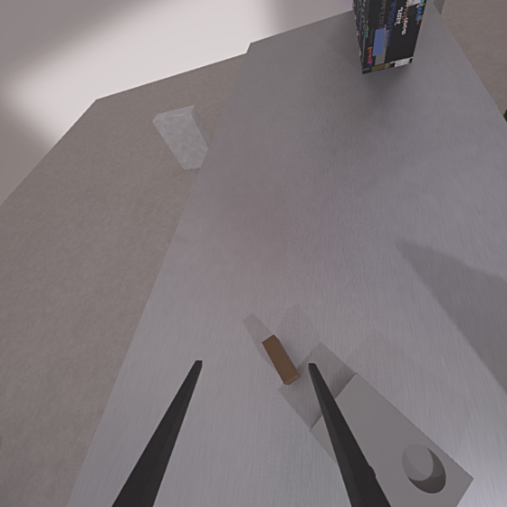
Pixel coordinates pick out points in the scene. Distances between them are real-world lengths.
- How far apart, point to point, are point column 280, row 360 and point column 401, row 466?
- 161 millimeters.
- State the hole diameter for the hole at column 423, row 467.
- 38 millimeters.
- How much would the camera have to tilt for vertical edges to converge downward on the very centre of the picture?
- 35°.
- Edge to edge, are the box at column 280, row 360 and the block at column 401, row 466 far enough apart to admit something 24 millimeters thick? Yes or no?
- Yes.
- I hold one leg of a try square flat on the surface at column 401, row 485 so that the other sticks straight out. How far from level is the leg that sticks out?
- 90°.
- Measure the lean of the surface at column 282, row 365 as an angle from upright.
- 90°.
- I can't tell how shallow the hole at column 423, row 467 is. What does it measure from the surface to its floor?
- 8 millimeters.
